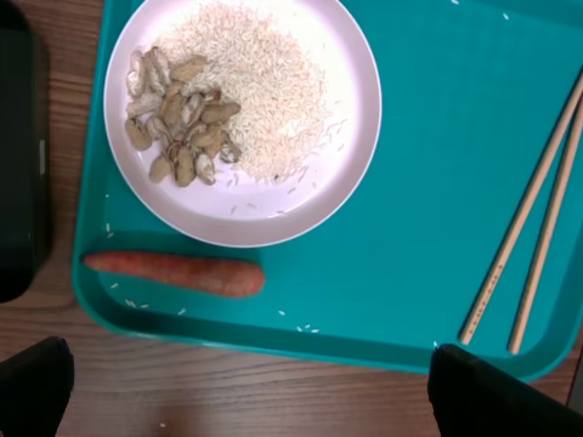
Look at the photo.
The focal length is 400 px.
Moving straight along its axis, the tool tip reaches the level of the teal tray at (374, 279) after 0.194 metres.
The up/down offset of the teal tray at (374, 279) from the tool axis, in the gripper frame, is 0.111 metres down.
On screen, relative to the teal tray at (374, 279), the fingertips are lower.
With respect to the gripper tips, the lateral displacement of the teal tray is 0.098 metres right.
